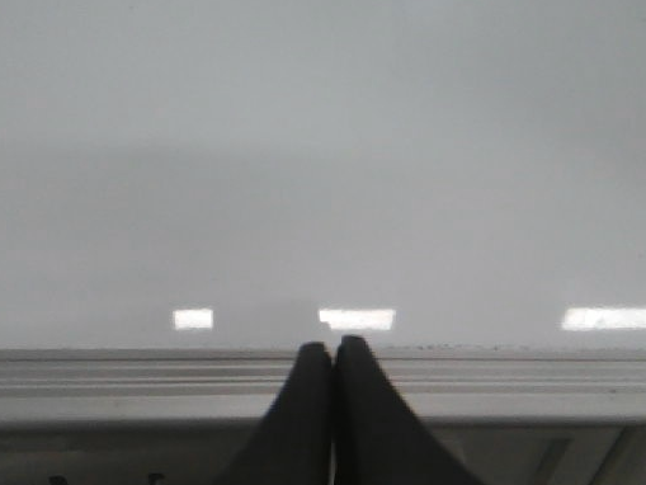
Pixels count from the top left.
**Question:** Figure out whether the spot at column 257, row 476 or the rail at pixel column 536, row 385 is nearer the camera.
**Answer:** the spot at column 257, row 476

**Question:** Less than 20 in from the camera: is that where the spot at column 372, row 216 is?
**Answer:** yes

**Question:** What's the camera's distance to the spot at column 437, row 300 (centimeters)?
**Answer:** roughly 19.1 cm

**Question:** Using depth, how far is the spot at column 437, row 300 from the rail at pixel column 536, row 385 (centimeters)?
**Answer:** roughly 3.8 cm

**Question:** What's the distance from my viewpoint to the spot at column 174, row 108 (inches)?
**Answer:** roughly 7.3 in

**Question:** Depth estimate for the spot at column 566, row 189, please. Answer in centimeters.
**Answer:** roughly 19.5 cm

